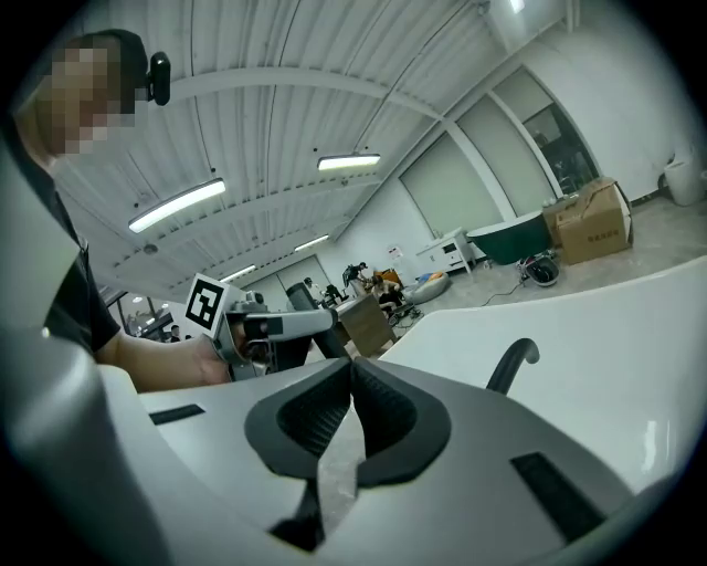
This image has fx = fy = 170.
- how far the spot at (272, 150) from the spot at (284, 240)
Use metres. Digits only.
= 3.08
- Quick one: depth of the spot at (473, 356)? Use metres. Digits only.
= 0.78
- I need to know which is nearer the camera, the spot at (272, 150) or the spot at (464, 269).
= spot at (272, 150)
